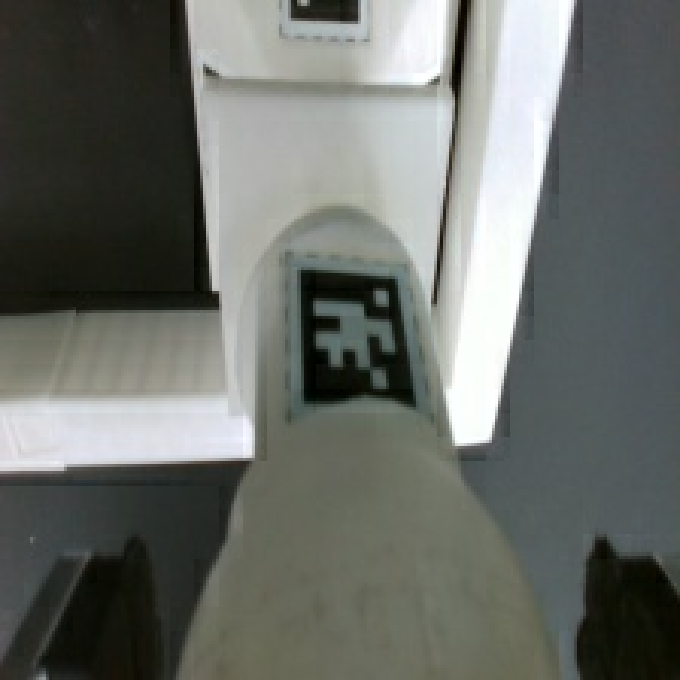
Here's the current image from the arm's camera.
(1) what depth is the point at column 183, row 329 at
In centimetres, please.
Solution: Approximately 19.8cm
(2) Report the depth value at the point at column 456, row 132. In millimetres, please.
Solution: Approximately 169mm
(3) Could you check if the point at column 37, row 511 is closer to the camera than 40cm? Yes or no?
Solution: Yes
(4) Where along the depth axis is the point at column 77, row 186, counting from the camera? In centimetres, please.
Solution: Approximately 18.1cm
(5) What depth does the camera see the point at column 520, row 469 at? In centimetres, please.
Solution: Approximately 25.3cm
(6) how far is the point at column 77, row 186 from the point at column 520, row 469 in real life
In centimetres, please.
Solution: Approximately 21.8cm
